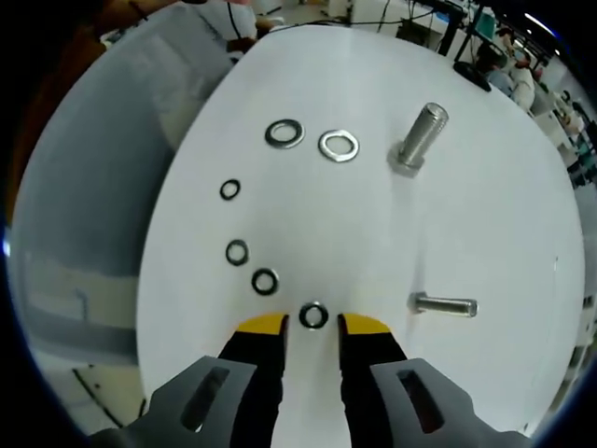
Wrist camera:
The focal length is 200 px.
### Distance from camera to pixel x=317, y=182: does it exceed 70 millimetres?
yes

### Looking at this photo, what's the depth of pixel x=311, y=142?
159 millimetres

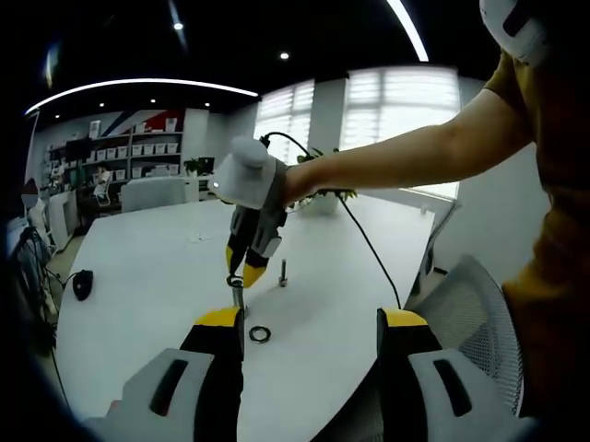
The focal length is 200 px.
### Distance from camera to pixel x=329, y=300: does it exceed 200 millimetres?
yes

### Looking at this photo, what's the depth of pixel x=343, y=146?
2676 millimetres

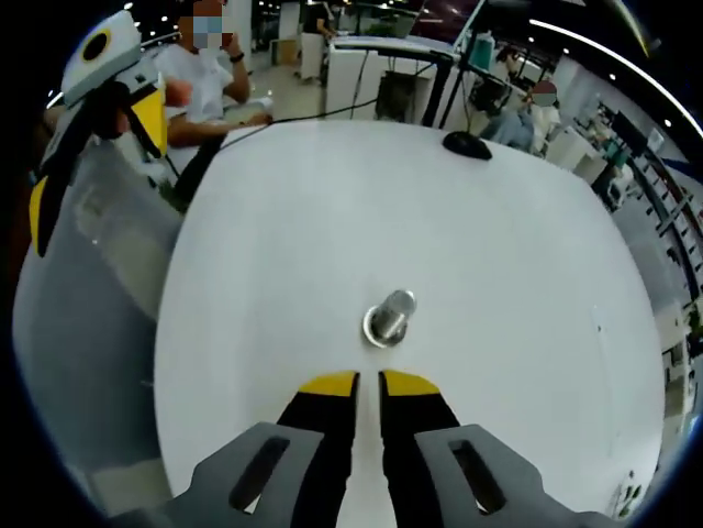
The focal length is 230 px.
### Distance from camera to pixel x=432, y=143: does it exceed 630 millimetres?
no

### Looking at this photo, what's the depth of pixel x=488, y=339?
196 millimetres

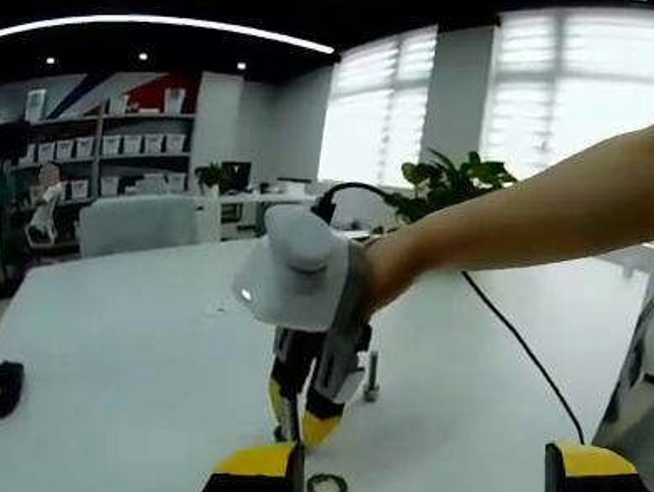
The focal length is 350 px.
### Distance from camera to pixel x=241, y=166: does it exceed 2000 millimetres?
yes

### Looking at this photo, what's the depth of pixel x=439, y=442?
301 millimetres

